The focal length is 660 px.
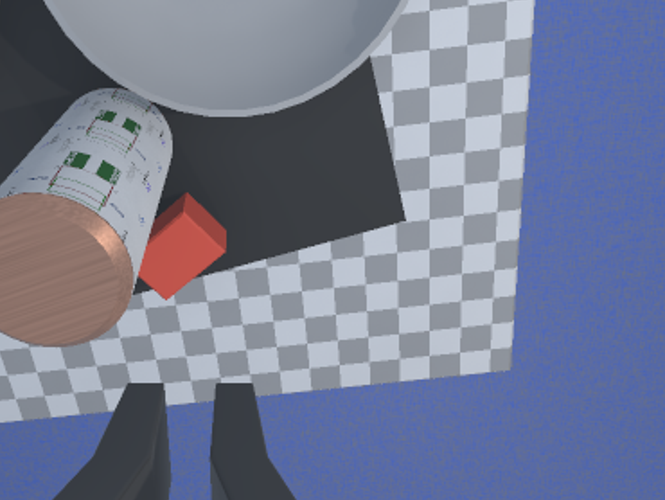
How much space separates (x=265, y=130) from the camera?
312 mm

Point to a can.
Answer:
[69, 223]

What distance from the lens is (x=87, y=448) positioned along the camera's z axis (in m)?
1.55

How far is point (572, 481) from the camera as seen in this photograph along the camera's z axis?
1.77m

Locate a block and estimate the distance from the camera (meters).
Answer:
[180, 247], 0.307 meters

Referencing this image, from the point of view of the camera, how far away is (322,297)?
36.0cm

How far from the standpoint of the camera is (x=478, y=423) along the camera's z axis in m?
1.65
